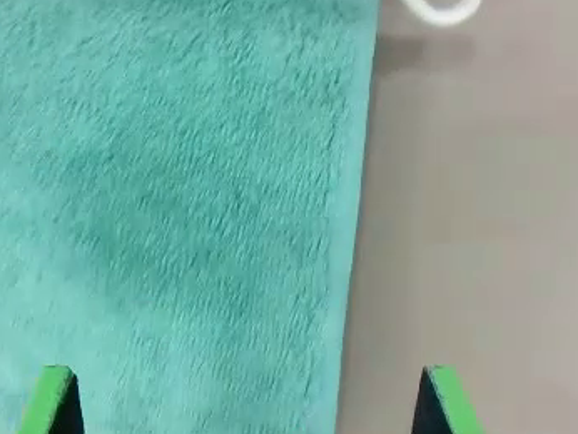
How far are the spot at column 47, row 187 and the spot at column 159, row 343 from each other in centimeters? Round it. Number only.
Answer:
6
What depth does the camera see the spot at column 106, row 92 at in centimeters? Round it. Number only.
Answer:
17
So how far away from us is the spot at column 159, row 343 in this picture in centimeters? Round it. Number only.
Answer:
19
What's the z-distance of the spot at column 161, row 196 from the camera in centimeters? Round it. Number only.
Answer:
18
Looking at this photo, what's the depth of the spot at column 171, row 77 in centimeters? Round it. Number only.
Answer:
17
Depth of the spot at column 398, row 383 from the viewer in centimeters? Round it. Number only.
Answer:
20
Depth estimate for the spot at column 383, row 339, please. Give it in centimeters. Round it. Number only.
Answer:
19
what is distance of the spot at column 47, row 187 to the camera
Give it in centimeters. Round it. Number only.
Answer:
18
